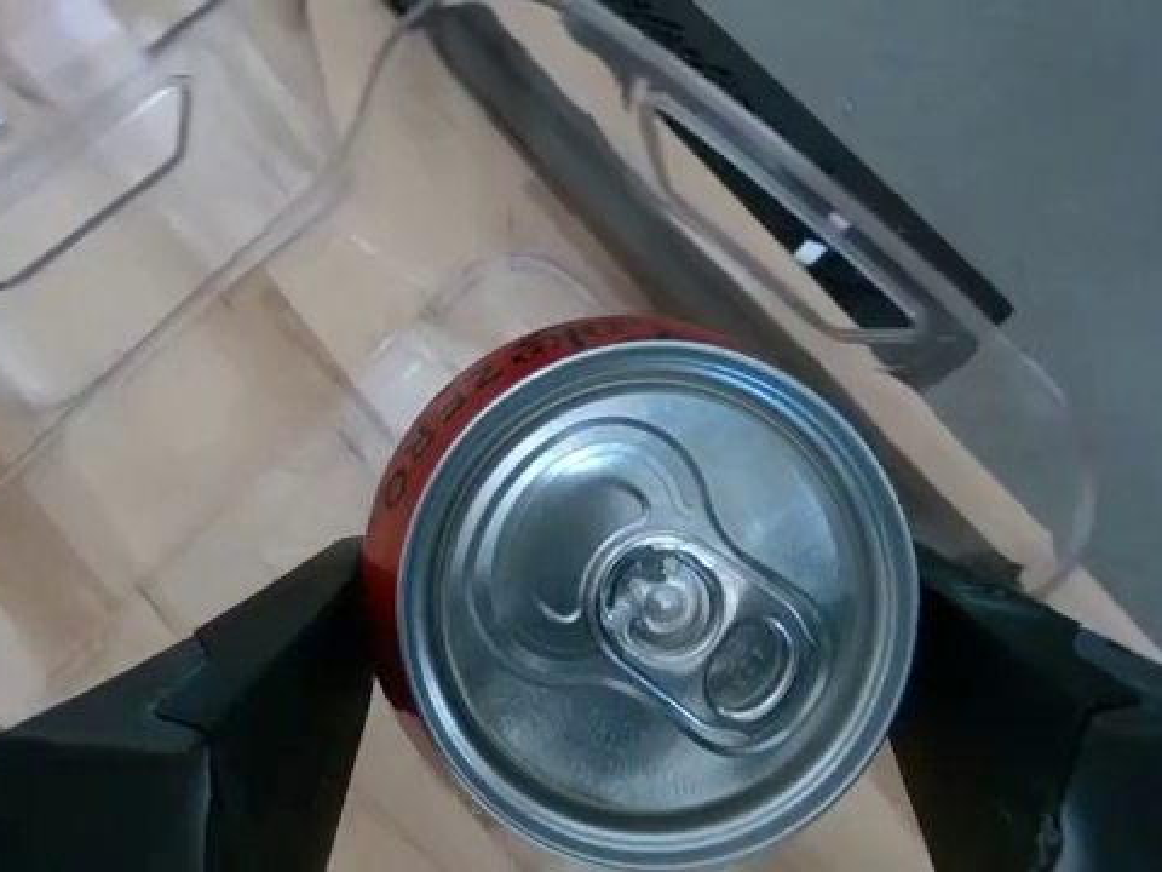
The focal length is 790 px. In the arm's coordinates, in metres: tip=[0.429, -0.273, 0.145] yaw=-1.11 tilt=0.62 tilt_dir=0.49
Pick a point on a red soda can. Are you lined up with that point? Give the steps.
Red soda can: pixel (645, 594)
Spot straight below the gripper: (602, 574)
Offset right in the picture ≈ 0.002 m
Offset up in the picture ≈ -0.004 m
Picture right, in the arm's axes = (cos(yaw), sin(yaw)) = (cos(-1.11), sin(-1.11)) = (0.445, -0.896)
Picture up, in the arm's axes = (-sin(yaw), cos(yaw)) = (0.896, 0.445)
Move = offset right × picture right + offset up × picture up = 0.002 × (0.445, -0.896) + (-0.004) × (0.896, 0.445) = (-0.003, -0.004) m
New position = tip + move = (0.429, -0.273) + (-0.003, -0.004) = (0.426, -0.277) m
Distance to move = √((-0.003)² + (-0.004)²) = 0.005 m
Lined up (within 0.02 m)? 0.005 < 0.02, so yes
